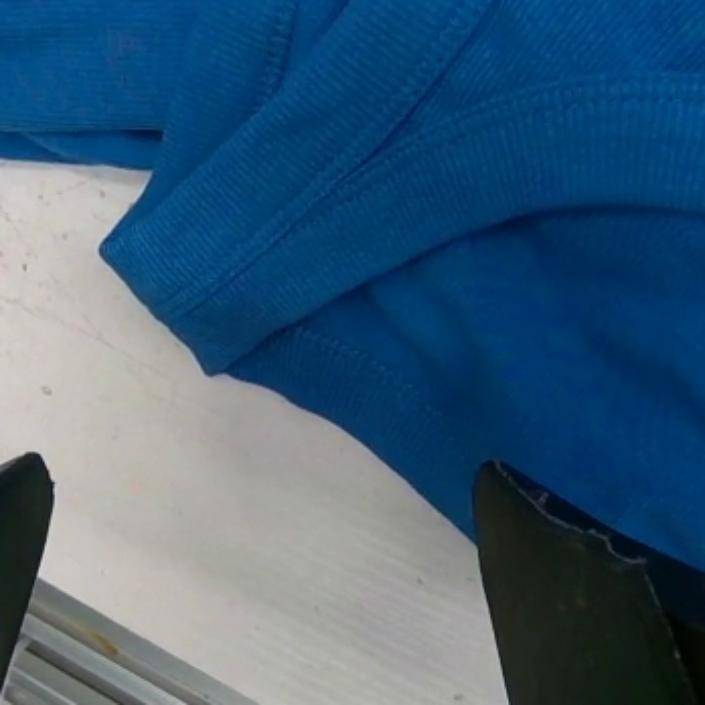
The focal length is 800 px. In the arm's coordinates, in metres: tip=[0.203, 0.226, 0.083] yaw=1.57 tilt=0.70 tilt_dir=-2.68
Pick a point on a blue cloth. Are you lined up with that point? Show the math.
Blue cloth: pixel (556, 187)
Spot straight below the gripper: (353, 396)
Error right in the image ≈ 0.047 m
Error up in the image ≈ 0.053 m
Image right, in the arm's axes = (cos(yaw), sin(yaw)) = (cos(1.57), sin(1.57)) = (0.001, 1.000)
Image up, in the arm's axes = (-sin(yaw), cos(yaw)) = (-1.000, 0.001)
Move = error right * image right + error up * image up = 0.047 * (0.001, 1.000) + 0.053 * (-1.000, 0.001) = (-0.053, 0.047) m
Goal = tip + move = (0.203, 0.226) + (-0.053, 0.047) = (0.150, 0.273) m
Distance to move = sqrt((-0.053)^2 + 0.047^2) = 0.071 m
Lined up (within 0.02 m)? 0.071 >= 0.02, so no
